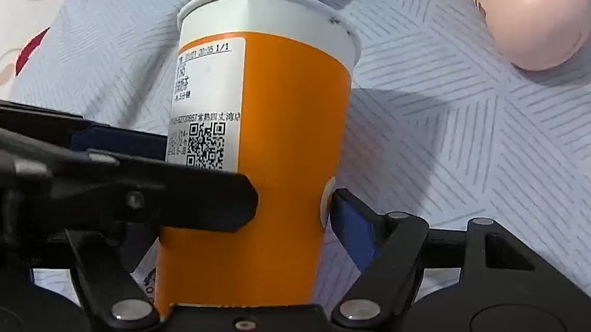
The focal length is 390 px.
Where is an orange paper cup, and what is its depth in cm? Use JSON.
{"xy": [267, 61], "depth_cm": 11.8}
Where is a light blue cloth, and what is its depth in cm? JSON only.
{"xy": [454, 136], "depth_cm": 17.4}
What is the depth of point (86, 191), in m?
0.084
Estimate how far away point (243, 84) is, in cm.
11.8
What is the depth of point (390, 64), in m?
0.206
